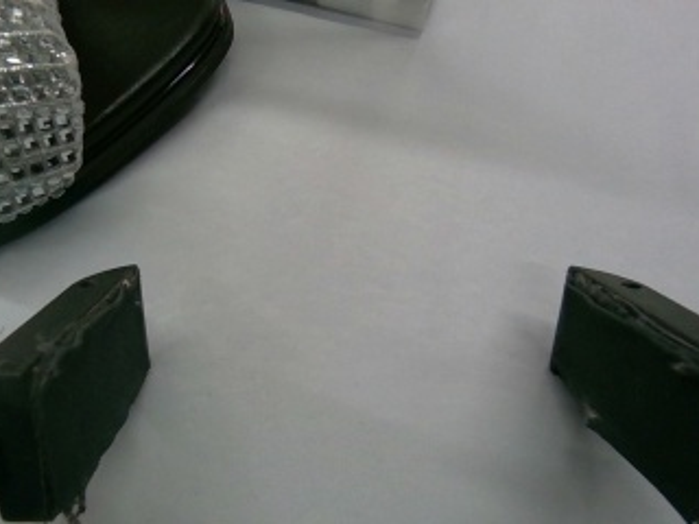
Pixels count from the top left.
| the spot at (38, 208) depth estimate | 10.8 cm |
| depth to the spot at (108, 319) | 7.2 cm |
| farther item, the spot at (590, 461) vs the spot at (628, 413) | The spot at (590, 461) |
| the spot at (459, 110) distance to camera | 14.2 cm |
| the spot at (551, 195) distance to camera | 13.0 cm |
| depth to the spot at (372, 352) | 10.6 cm |
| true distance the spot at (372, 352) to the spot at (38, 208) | 8.7 cm |
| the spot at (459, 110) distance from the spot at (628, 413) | 9.5 cm |
